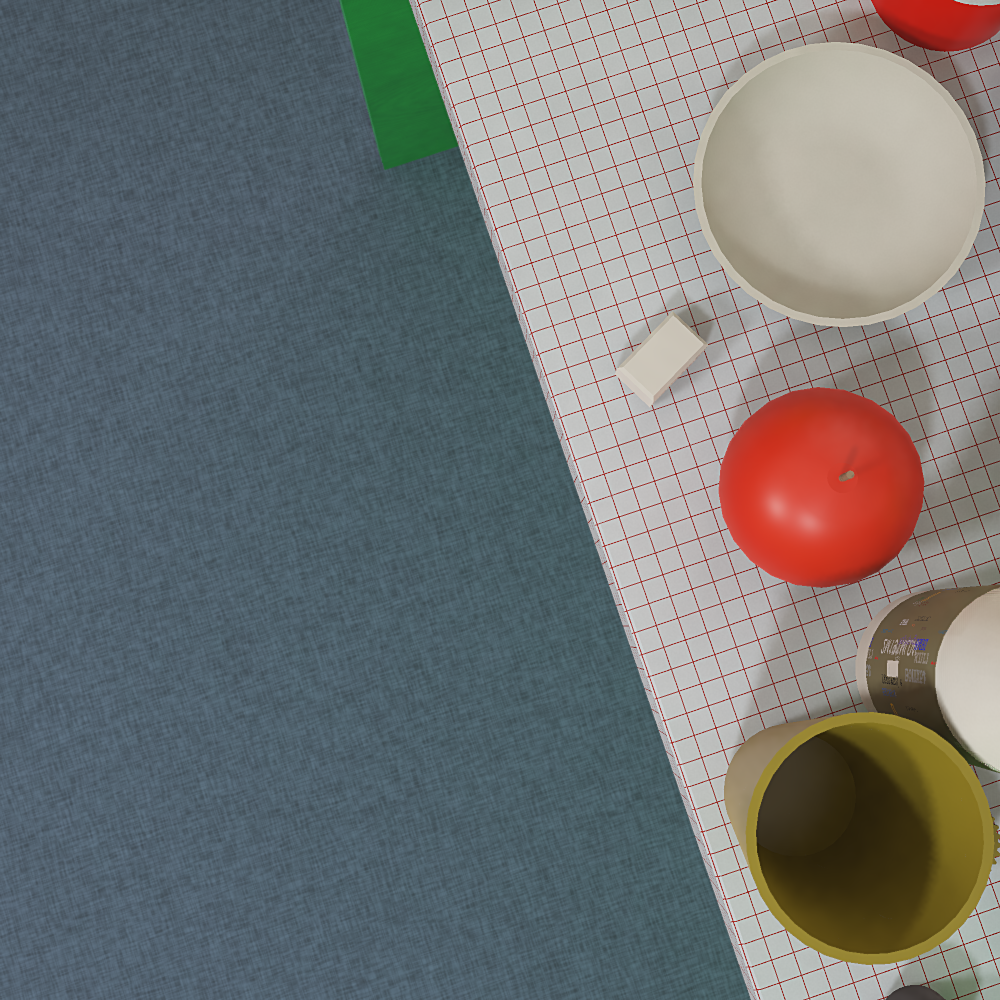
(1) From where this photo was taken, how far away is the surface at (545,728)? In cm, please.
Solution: 137.5 cm
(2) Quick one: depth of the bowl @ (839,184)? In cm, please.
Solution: 52.1 cm
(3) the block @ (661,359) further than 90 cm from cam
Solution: Nope
